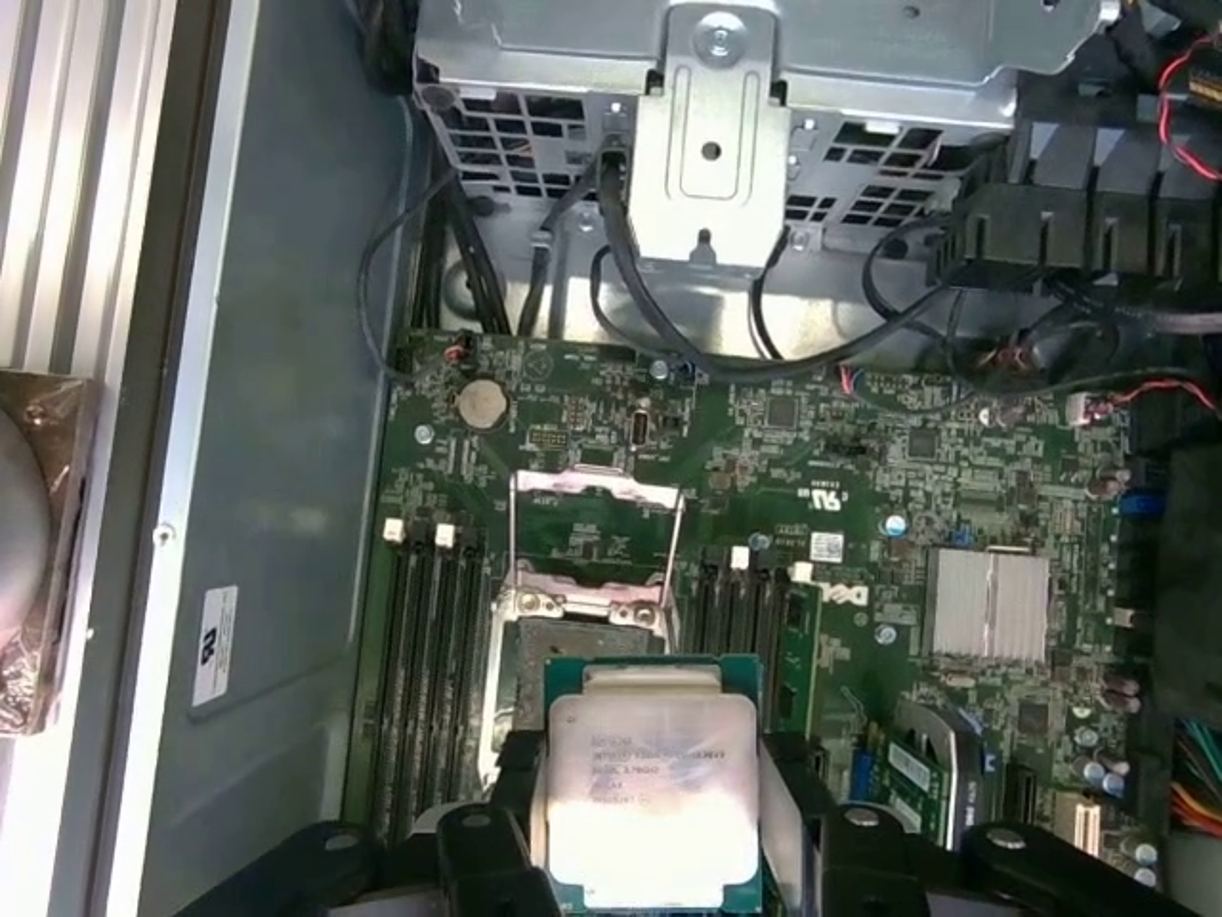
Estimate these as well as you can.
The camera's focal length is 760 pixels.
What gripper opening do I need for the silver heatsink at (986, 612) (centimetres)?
That'd be about 4.6 cm.
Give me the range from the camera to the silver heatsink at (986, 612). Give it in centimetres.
The silver heatsink at (986, 612) sits about 29.5 cm away.
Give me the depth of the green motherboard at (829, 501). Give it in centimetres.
Looks like 30.8 cm.
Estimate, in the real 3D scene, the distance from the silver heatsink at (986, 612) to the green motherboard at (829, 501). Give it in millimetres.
Just about 73 mm.
